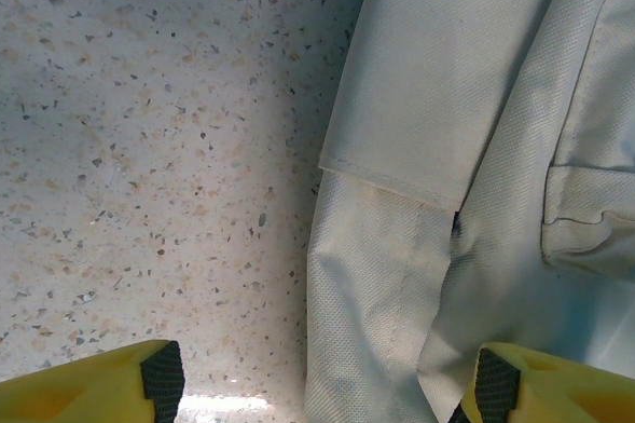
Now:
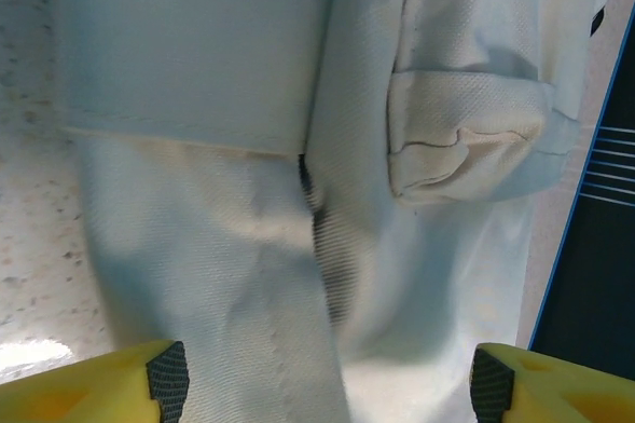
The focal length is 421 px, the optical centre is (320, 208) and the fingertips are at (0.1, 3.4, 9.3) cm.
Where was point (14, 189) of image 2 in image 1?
[274, 217]
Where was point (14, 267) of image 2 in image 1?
[260, 274]
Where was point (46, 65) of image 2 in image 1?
[311, 135]
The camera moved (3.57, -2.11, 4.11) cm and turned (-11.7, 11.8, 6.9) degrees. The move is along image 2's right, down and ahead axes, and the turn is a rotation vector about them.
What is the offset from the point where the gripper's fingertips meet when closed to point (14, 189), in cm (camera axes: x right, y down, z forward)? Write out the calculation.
Match in image 1: (274, 217)
Lens distortion: small
With the camera's turn undone = (274, 217) rotated by (11.7, -11.8, -6.9) degrees = (177, 140)
Shift in x = 177 - 14 = 163 px
Pixels from centre = 177 - 320 = -143 px
Depth = (focal length * move right - pixels from centre * move ahead) / shift = (421 * 3.57 - (-143) * 4.11) / 163 = (1502.97 - (-587.73)) / 163 = 2090.7 / 163 = 12.8 cm
Right of the camera = (x - centre x) * depth / focal length = (14 - 320) * 12.8 / 421 = -9.3 cm
Down from the camera = (y - centre y) * depth / focal length = (189 - 208) * 12.8 / 421 = -0.6 cm
Offset = (right, down, depth) - fingertips = (-9.3, -0.6, 12.8) - (0.1, 3.4, 9.3) = (-9.4, -4.0, 3.5) cm
Would closing now pinch that exact spot? no
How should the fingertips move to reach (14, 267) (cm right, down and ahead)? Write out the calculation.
Match in image 1: (260, 274)
Lens distortion: small
With the camera's turn undone = (260, 274) rotated by (11.7, -11.8, -6.9) degrees = (172, 201)
Shift in x = 172 - 14 = 158 px
Pixels from centre = 172 - 320 = -148 px
Depth = (focal length * move right - pixels from centre * move ahead) / shift = (421 * 3.57 - (-148) * 4.11) / 158 = (1502.97 - (-608.28)) / 158 = 2111.25 / 158 = 13.4 cm
Right of the camera ~ -9.9 cm
Down from the camera ~ 1.9 cm
Offset = (right, down, depth) - fingertips = (-9.9, 1.9, 13.4) - (0.1, 3.4, 9.3) = (-10.0, -1.5, 4.1) cm
Would closing now pinch that exact spot? no
